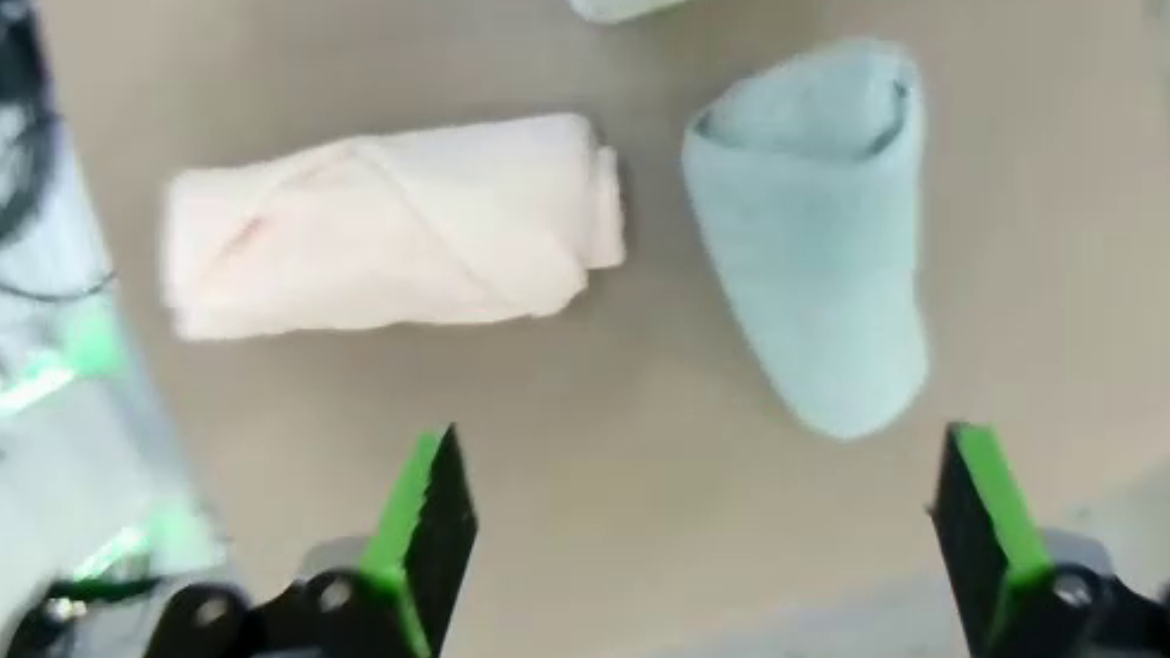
### For a two-finger grasp, how wide is the pink roll at x=470, y=222?
8.0 centimeters

